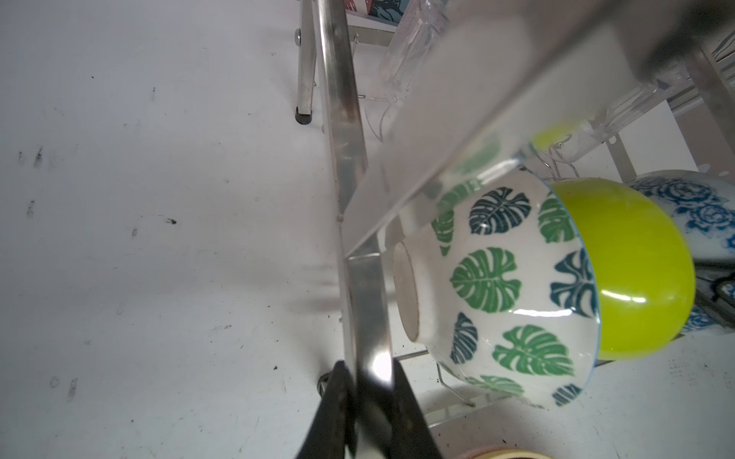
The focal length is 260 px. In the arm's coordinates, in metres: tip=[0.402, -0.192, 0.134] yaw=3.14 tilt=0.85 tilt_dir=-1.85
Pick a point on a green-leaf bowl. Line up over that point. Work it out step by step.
Green-leaf bowl: pixel (500, 286)
Spot straight below the gripper: (363, 372)
Gap right in the picture ≈ 0.050 m
Gap up in the picture ≈ 0.028 m
Picture right, in the arm's axes = (cos(yaw), sin(yaw)) = (cos(3.14), sin(3.14)) = (-1.000, 0.002)
Picture up, in the arm's axes = (-sin(yaw), cos(yaw)) = (-0.002, -1.000)
Move = gap right × picture right + gap up × picture up = 0.050 × (-1.000, 0.002) + 0.028 × (-0.002, -1.000) = (-0.050, -0.028) m
New position = tip + move = (0.402, -0.192) + (-0.050, -0.028) = (0.352, -0.220) m
Length of the move = √((-0.050)² + (-0.028)²) = 0.057 m
Already lined up (within 0.02 m)? 0.057 ≥ 0.02, so no
